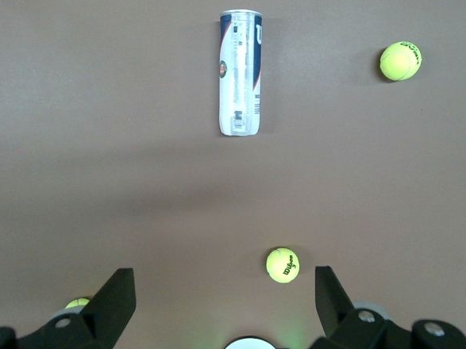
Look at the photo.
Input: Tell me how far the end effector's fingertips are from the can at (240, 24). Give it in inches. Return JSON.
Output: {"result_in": 17.5}
